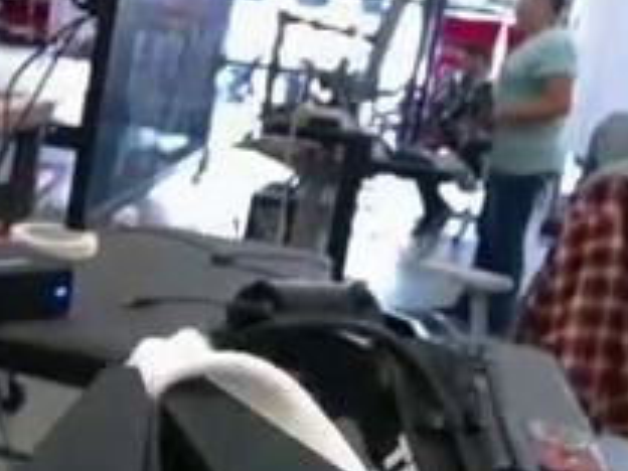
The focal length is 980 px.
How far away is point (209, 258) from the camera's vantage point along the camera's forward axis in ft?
4.57

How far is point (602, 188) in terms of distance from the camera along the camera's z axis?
8.587ft

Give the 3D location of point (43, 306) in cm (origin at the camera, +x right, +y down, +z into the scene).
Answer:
(-28.3, 7.5, 100.0)

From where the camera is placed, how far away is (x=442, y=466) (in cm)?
43.5

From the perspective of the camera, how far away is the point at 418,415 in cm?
44.5

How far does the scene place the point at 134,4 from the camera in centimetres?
90.3

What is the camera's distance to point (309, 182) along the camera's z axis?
4.00 meters

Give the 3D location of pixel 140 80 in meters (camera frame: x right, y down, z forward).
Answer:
(-0.179, -0.161, 1.004)

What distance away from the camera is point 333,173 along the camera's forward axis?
4.00 meters

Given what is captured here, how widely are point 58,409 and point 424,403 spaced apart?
9.647 feet

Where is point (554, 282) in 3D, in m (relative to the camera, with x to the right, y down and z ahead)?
(0.550, 0.113, 2.557)

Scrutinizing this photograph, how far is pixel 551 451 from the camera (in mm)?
1140

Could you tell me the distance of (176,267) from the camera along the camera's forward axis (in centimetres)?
130.0
